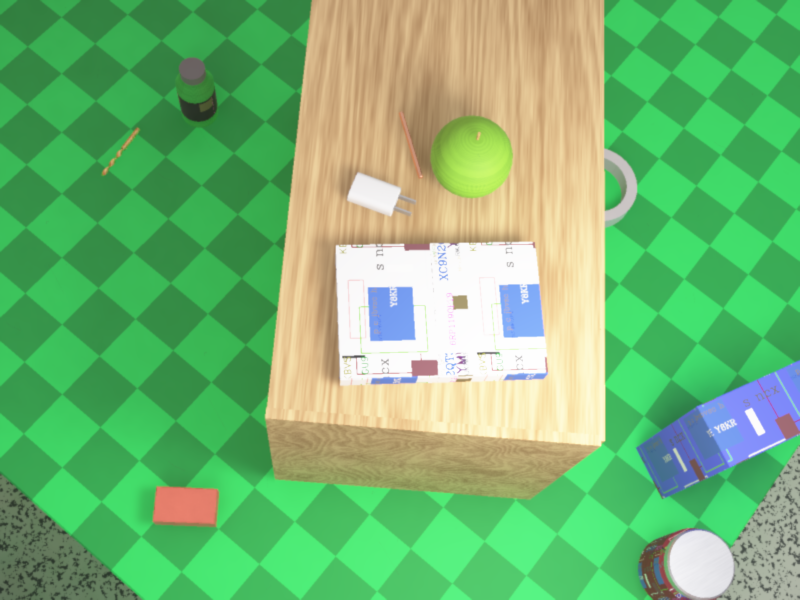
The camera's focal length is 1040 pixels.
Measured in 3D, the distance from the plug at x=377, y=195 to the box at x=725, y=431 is 16.2 inches.
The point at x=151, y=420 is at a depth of 46.5 inches.
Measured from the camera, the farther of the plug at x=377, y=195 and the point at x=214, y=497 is the point at x=214, y=497.
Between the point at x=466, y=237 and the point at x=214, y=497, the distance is 16.3 inches.
